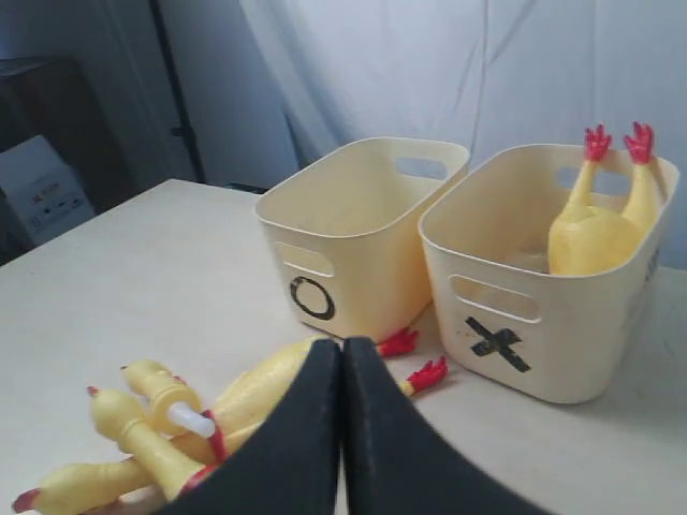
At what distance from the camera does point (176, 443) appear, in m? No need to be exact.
0.42
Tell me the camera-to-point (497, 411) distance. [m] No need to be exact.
0.47
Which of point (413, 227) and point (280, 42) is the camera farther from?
point (280, 42)
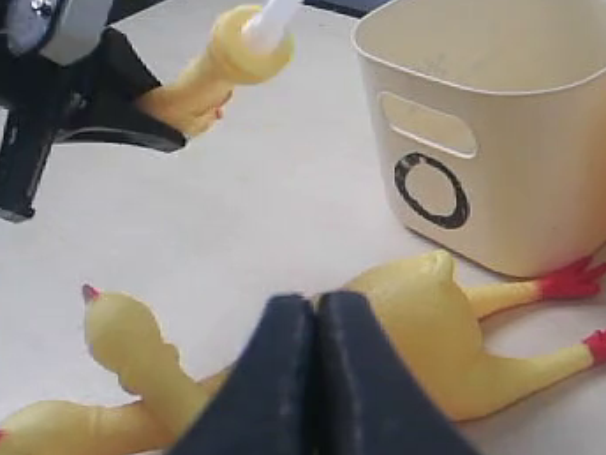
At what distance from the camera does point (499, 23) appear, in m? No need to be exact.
0.67
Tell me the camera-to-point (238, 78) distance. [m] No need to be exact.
0.42
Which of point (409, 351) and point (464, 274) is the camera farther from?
point (464, 274)
